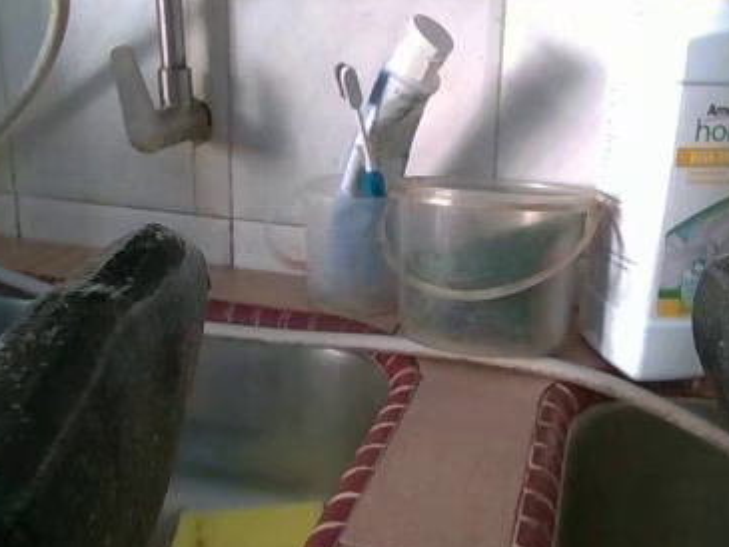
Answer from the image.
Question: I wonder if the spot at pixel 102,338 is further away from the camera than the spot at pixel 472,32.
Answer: no

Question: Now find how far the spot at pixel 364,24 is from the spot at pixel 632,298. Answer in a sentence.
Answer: In the real scene, the spot at pixel 632,298 and the spot at pixel 364,24 are separated by 24.2cm, point to point.

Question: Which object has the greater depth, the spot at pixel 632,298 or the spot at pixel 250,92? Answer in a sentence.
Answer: Given the spot at pixel 632,298 and the spot at pixel 250,92, the farther one from the lens is the spot at pixel 250,92.

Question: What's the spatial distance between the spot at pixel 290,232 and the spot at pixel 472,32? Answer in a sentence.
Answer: The estimated distance from the spot at pixel 472,32 to the spot at pixel 290,232 is 18.8cm.

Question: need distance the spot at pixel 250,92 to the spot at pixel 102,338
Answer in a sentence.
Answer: The spot at pixel 102,338 lies at a distance from the spot at pixel 250,92 of about 50.1cm.

